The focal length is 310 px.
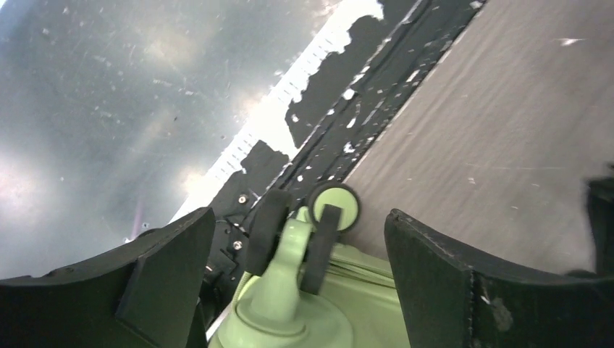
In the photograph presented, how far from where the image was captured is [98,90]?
1.265ft

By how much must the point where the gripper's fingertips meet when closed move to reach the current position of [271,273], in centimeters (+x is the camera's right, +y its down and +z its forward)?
(-1.5, 3.6, 2.6)

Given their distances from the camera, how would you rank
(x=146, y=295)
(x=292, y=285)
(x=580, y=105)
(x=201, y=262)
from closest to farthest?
(x=146, y=295) → (x=201, y=262) → (x=292, y=285) → (x=580, y=105)

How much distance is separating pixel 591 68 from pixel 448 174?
199mm

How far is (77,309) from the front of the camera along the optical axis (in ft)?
0.198

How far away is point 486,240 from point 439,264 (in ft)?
1.068

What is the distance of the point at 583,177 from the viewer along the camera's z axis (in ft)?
1.163

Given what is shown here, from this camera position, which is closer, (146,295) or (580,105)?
(146,295)

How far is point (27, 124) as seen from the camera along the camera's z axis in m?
0.391

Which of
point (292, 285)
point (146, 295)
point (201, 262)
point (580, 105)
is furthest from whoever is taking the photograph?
point (580, 105)

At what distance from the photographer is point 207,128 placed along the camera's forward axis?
0.378 metres

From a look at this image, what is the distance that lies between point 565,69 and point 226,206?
42.3cm

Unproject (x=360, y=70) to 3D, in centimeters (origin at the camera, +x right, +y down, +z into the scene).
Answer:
(6.7, -12.5, 36.6)

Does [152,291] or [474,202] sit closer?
[152,291]

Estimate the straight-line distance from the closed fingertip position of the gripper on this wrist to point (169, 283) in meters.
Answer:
0.065

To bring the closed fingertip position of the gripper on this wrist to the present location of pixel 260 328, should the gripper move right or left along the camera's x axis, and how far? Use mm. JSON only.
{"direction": "left", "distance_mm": 20}

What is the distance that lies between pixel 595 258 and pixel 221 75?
40.4 centimetres

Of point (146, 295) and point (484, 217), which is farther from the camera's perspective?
point (484, 217)

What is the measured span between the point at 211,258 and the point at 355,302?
200mm

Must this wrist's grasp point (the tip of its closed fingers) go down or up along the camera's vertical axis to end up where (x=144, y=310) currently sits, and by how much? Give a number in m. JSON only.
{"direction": "down", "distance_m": 0.018}

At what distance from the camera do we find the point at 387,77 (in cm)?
36.7

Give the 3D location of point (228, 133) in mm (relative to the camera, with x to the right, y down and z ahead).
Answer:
(-90, -54, 377)

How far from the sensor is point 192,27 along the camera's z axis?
1.239 ft

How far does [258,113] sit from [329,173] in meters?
0.111

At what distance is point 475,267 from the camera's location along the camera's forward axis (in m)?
0.078

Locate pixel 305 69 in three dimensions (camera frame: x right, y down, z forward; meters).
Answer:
(0.003, -0.127, 0.370)

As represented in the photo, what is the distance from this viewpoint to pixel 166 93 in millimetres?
380
